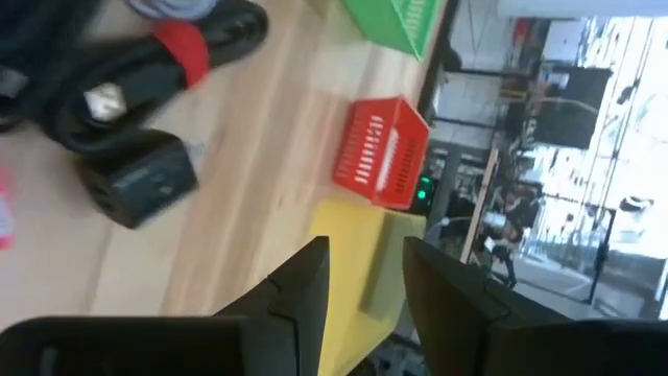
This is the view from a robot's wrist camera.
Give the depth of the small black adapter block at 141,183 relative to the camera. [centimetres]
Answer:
Maybe 14.5 centimetres.
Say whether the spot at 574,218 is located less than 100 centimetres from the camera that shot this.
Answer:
No
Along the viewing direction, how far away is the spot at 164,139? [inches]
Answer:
About 6.3 inches.
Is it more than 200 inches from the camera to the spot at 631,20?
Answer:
No
